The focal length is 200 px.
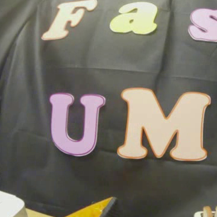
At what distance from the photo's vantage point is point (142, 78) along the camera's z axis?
0.81m

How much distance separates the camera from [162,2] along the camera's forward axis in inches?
35.67

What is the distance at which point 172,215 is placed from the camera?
2.206 ft

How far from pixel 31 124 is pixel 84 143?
0.29 m

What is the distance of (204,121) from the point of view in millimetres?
713

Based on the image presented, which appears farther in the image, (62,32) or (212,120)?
(62,32)

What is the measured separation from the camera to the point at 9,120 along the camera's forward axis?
906mm

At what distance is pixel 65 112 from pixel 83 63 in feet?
0.86

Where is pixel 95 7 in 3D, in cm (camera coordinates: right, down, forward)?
(-12.5, -63.8, 96.7)

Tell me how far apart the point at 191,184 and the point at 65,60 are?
0.85 m

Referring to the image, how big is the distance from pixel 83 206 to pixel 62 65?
740 mm

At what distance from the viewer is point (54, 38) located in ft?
3.14

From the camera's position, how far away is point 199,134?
2.295 feet

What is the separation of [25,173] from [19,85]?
0.49 metres

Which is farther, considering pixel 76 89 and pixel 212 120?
pixel 76 89

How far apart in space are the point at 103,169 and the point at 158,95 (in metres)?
0.42

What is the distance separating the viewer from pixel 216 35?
0.80 meters

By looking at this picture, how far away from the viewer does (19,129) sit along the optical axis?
0.90 metres

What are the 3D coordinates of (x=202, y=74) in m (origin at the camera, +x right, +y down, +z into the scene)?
(0.397, -0.176, 0.756)

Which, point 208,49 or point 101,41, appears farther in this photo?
point 101,41

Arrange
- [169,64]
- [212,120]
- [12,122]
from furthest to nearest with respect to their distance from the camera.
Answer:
1. [12,122]
2. [169,64]
3. [212,120]

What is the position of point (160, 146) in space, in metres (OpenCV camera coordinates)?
(0.203, 0.172, 0.734)

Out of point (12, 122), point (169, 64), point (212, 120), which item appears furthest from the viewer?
point (12, 122)
